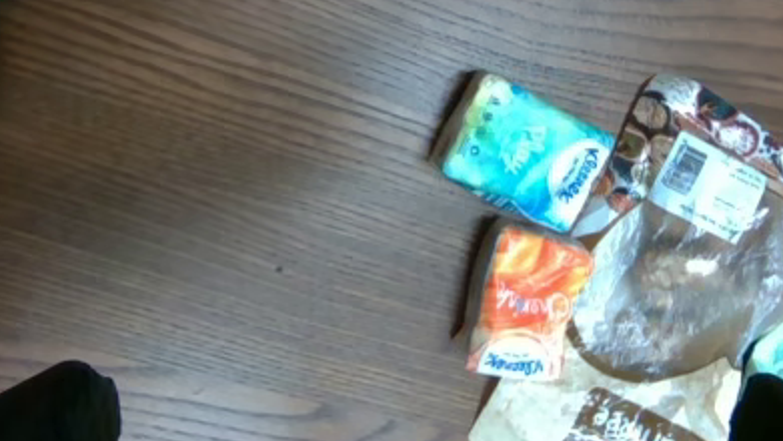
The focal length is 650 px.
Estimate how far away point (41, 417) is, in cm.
8.0
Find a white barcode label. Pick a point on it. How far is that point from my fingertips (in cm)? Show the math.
Where the fingertips would meet: at (413, 403), depth ≈ 9.5 cm
White barcode label: at (707, 189), depth ≈ 32.6 cm
Ahead = object depth − fingertip depth = 32.6 − 9.5 = 23.1 cm
Right of the fingertips ≈ 14.5 cm
Down from the fingertips ≈ -2.5 cm
Distance = √(ahead² + right² + down²) = √(23.1² + 14.5² + (-2.5)²) = 27.4 cm
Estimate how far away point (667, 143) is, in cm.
33.2
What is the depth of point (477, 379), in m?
0.357
